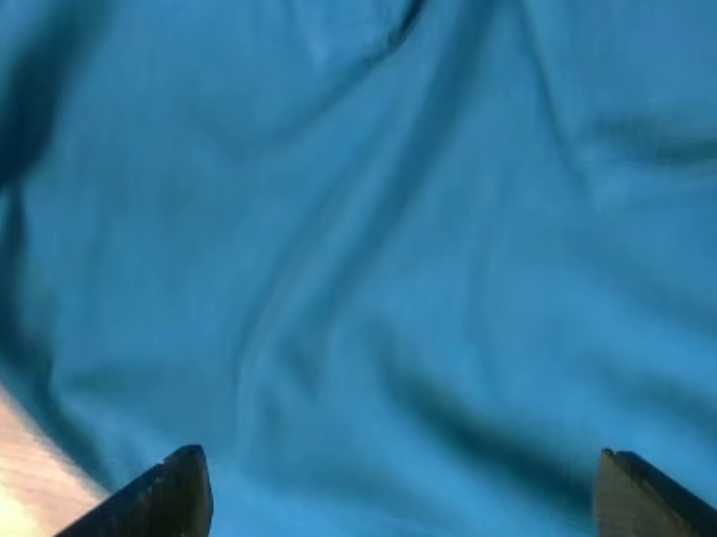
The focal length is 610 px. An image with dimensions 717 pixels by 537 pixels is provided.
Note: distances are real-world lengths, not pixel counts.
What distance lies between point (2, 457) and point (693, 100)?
0.422m

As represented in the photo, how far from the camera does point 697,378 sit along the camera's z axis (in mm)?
250

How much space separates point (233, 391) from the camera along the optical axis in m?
0.325

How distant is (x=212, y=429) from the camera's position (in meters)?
0.337

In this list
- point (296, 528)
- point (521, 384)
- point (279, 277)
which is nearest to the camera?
point (521, 384)

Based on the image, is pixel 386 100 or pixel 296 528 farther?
pixel 296 528

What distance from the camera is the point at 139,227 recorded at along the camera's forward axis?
0.309 m

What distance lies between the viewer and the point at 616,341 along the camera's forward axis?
0.839 feet

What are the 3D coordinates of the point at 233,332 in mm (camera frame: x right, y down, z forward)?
(-62, 32, 313)

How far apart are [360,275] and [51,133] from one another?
167 mm

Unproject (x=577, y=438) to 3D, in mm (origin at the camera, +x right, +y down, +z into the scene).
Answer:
(101, 79, 273)

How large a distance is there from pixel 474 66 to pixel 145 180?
165mm

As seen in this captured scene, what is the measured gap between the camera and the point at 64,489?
385mm

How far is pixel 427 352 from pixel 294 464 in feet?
0.337

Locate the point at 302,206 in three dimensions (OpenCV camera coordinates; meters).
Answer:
(-0.025, -0.028, 0.280)

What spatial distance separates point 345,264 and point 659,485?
215 millimetres

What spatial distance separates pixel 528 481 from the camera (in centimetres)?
28.6

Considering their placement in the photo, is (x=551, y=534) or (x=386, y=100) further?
(x=551, y=534)

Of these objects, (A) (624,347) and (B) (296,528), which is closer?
(A) (624,347)

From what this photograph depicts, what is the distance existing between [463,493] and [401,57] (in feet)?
0.697

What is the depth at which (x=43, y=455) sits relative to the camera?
380mm

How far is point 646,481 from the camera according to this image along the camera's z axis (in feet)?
0.250

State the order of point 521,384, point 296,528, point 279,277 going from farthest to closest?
point 296,528
point 279,277
point 521,384
